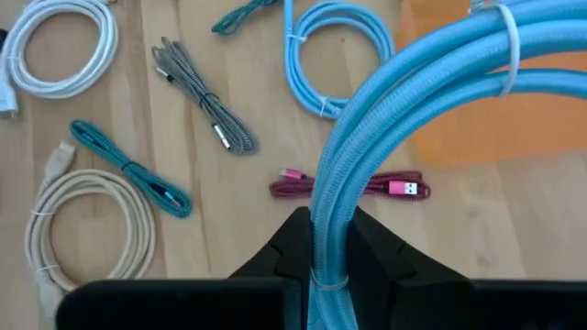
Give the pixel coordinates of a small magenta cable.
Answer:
(379, 185)

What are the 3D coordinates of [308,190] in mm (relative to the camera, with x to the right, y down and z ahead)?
(15, 25, 315)

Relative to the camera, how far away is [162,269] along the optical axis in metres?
0.318

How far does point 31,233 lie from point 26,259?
38 mm

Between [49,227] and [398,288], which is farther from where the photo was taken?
[49,227]

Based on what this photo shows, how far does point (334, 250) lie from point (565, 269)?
0.360 metres

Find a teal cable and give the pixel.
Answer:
(128, 170)

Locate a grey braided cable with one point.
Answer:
(204, 105)

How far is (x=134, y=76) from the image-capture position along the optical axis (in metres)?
0.349

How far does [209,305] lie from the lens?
0.035 m

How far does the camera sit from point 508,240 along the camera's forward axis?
31.6 cm

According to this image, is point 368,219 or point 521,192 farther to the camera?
point 521,192

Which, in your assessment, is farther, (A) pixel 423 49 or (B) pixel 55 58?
(B) pixel 55 58

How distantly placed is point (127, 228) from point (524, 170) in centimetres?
42.6

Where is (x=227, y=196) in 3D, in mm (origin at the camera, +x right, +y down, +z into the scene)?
(-74, 33, 328)

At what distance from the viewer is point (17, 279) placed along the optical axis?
31.8 centimetres

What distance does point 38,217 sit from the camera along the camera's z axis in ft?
1.024

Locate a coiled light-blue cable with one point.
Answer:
(431,82)

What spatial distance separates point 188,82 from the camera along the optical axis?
33.5cm

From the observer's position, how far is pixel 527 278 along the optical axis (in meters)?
0.311

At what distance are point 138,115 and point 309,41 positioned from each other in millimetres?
218
